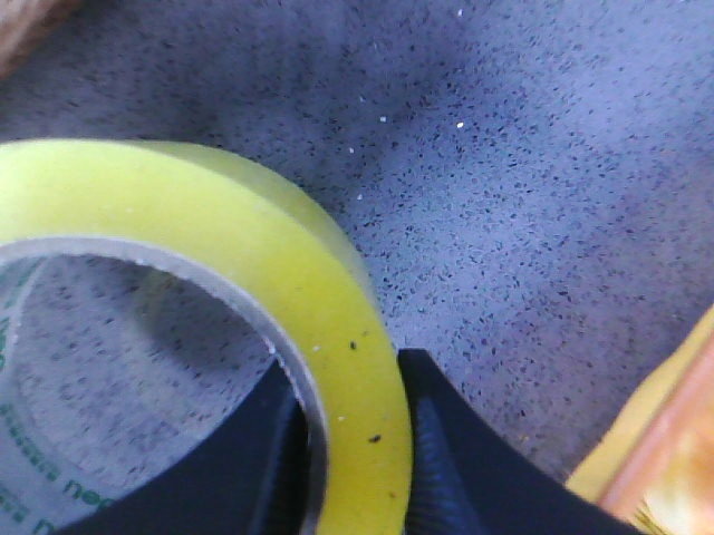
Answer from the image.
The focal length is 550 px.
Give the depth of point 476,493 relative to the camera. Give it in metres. 0.066
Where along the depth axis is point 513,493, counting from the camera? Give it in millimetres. 66
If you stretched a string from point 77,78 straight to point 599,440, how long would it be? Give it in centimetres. 26.4
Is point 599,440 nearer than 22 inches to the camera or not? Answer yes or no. Yes
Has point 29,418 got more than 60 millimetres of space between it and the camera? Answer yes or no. Yes
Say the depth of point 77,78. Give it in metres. 0.224
